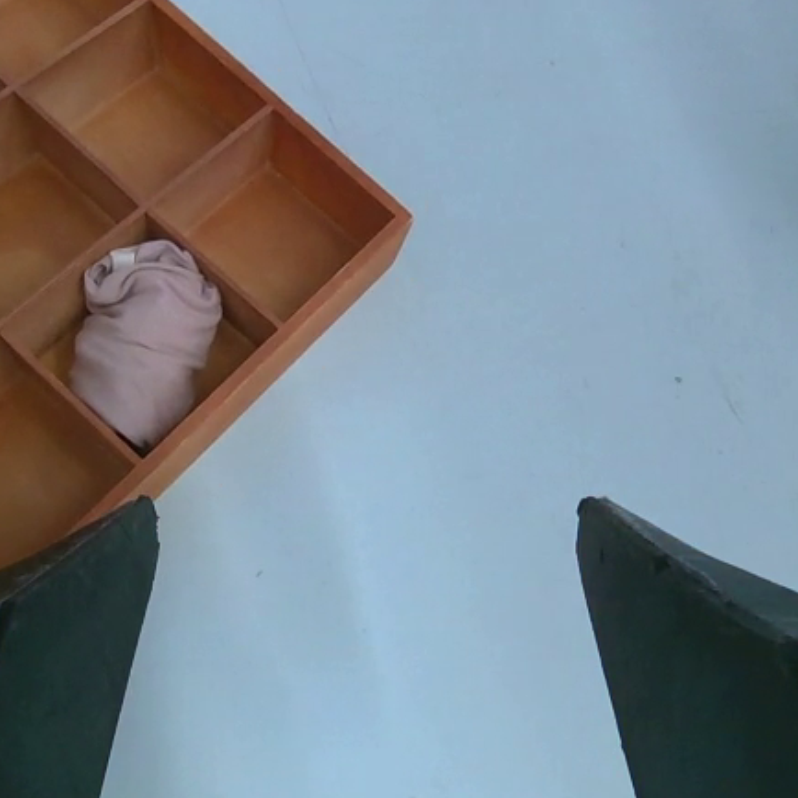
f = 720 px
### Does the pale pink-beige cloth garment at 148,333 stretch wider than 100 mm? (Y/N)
N.

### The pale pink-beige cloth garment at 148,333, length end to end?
~88 mm.

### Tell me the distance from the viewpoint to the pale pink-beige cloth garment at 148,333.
~313 mm.

